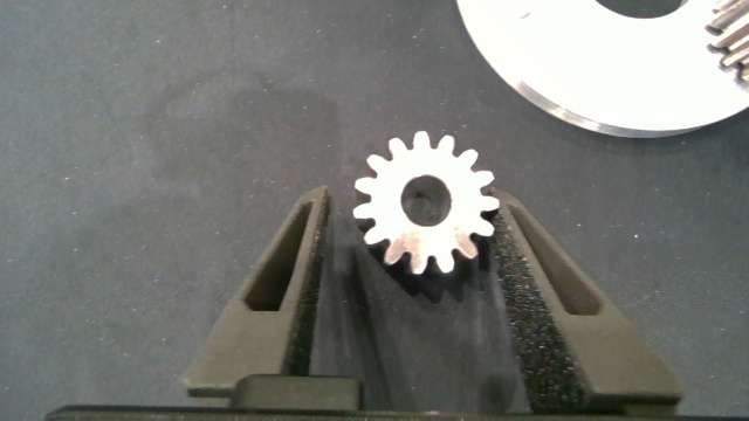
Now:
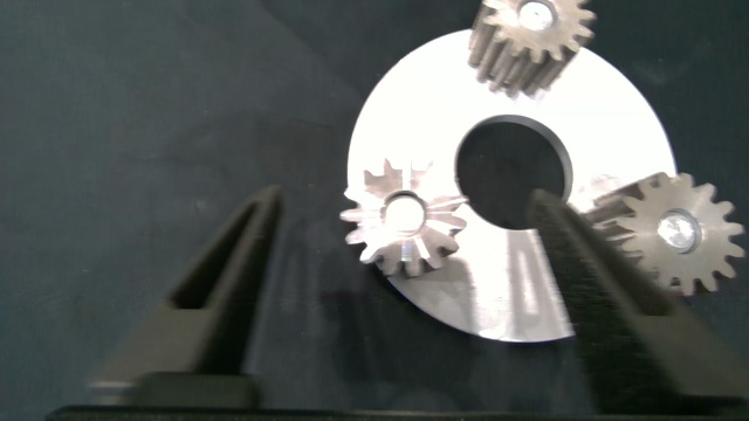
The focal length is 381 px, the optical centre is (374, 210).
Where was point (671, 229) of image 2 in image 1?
out of view
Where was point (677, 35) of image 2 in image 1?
out of view
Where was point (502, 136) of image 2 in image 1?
out of view
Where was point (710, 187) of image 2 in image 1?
out of view
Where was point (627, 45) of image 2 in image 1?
out of view
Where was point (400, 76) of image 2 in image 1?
out of view
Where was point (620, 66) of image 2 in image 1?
out of view
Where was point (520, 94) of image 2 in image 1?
out of view
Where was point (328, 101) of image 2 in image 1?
out of view
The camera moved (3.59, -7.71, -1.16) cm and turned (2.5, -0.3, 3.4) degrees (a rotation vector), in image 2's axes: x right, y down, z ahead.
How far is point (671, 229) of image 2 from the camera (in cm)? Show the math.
Same point in image 1: out of view, so can't triangulate
Depth ≈ 13.2 cm
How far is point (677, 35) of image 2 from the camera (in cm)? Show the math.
Same point in image 1: out of view, so can't triangulate
Depth ≈ 18.8 cm
